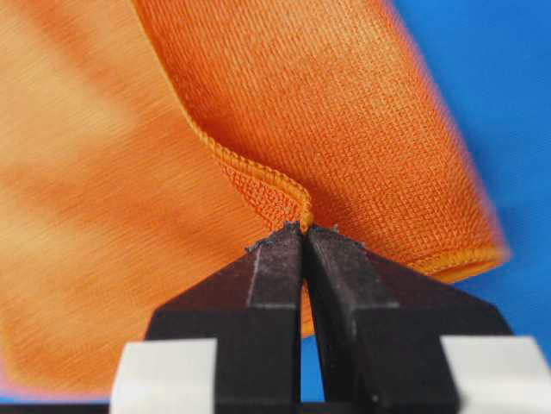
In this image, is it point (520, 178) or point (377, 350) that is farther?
point (520, 178)

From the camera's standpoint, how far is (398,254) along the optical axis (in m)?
0.177

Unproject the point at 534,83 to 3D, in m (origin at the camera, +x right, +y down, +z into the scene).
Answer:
(0.099, -0.050, 0.210)

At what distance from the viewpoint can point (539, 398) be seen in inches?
2.55

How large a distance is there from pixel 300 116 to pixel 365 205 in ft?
0.121

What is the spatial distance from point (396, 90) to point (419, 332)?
12.8cm

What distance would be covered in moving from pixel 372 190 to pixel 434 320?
0.106 meters

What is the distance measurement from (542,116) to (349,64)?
78 millimetres

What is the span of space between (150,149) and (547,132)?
0.476ft

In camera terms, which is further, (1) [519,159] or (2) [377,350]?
(1) [519,159]

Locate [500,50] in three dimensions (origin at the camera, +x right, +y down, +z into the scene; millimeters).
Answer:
(87, -63, 213)

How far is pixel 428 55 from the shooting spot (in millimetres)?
216

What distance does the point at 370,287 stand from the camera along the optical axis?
0.090m

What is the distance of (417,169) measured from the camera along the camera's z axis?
182 millimetres

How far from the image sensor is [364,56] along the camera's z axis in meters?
0.189

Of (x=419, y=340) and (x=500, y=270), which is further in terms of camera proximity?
(x=500, y=270)

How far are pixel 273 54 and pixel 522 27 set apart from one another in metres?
0.100

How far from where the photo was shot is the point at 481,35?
215 mm

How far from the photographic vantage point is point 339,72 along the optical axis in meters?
0.188

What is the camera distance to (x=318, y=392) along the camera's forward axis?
0.200m

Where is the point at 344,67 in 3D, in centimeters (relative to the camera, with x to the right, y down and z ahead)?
(2.4, -4.9, 18.8)
